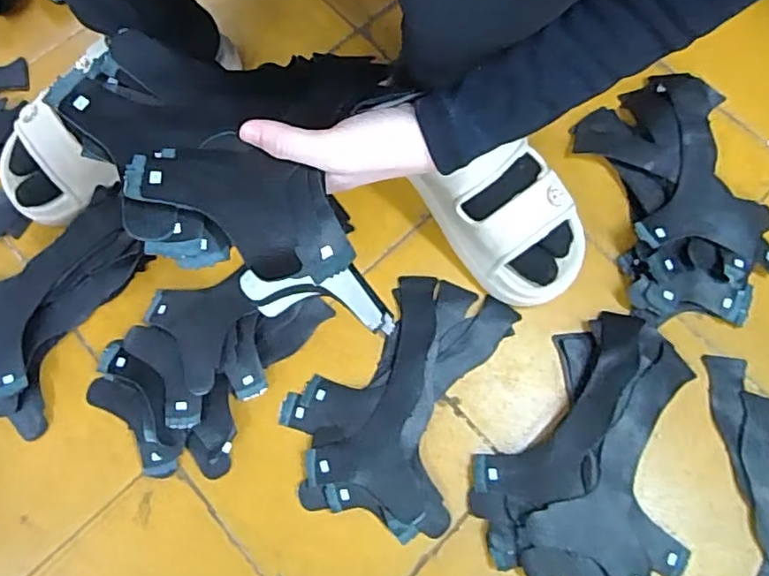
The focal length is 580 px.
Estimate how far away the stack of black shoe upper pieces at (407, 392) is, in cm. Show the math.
Opposite edges: (427, 277), (349, 510)
True span ≈ 20.6 cm
Span in the image = sqrt((427 - 349)^2 + (510 - 277)^2) = 246 px
Distance = focal length * true span / span in the image = 580 * 20.6 / 246 = 48.6 cm
